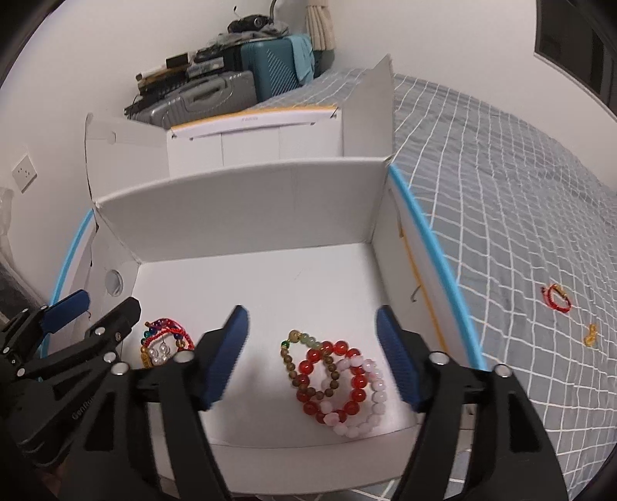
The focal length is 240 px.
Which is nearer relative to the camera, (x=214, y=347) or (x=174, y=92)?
(x=214, y=347)

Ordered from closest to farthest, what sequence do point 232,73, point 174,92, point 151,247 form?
point 151,247 → point 174,92 → point 232,73

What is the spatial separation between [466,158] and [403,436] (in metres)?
0.63

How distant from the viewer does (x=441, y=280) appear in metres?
0.14

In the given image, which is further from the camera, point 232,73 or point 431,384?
point 232,73

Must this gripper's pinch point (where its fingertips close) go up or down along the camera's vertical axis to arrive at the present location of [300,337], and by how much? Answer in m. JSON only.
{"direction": "down", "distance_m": 0.047}

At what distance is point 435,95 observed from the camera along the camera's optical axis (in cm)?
73.7

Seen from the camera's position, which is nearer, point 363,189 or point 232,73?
point 363,189

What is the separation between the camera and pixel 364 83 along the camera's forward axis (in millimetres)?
253

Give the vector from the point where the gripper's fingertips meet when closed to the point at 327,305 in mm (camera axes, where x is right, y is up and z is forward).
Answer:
(12, -21, 119)

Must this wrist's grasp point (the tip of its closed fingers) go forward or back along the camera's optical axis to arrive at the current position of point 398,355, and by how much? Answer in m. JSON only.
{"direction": "back", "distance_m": 0.047}

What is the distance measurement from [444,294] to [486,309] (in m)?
0.17

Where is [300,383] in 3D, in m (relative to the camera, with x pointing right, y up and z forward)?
(-0.013, -0.120, 0.193)

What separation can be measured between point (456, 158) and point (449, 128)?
22.3cm

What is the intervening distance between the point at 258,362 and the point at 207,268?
135 millimetres

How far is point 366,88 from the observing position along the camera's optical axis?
0.25 metres

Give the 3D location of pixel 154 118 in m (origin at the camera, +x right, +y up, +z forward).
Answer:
(-0.449, 0.371, 0.471)

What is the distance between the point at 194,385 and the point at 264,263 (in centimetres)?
22.3

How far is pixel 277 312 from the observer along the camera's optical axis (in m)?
0.24

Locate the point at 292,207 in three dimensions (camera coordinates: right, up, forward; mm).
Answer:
(-23, 45, 242)

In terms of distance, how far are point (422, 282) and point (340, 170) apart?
123 millimetres

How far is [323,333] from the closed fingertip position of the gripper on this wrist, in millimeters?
110

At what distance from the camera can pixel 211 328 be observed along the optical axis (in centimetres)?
23.0

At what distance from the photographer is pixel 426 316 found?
161 millimetres

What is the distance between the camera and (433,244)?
150 mm

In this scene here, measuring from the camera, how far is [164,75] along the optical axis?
520 mm

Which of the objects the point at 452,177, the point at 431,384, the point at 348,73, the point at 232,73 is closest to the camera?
the point at 431,384
